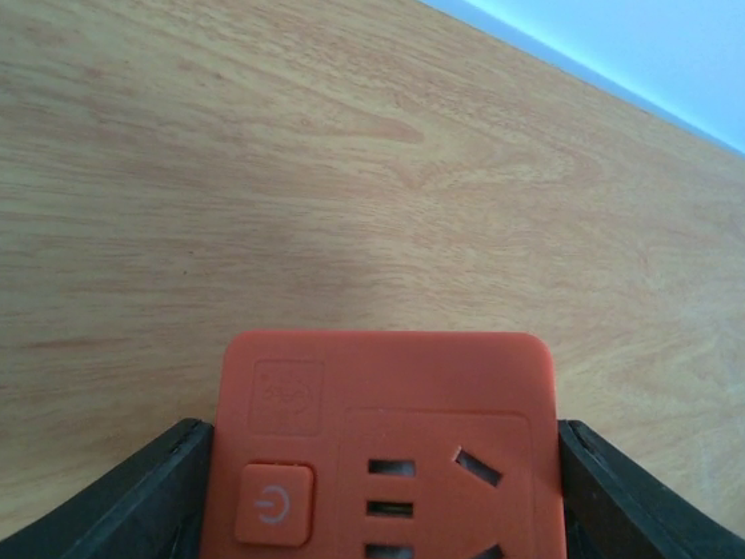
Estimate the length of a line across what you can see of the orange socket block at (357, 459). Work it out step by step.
Actual size ≈ 5.7 cm
Edges: (212, 459), (557, 459)
Size in the image = 557 − 212 = 345 px
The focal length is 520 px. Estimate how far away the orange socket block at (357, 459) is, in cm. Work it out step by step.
Depth = focal length × actual size / size in the image = 520 × 5.7 / 345 = 8.6 cm
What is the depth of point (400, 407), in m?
0.089
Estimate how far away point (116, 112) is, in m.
0.135
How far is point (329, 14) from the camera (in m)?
0.193
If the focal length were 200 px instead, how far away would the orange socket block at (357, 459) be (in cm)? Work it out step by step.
Depth = focal length × actual size / size in the image = 200 × 5.7 / 345 = 3.3 cm
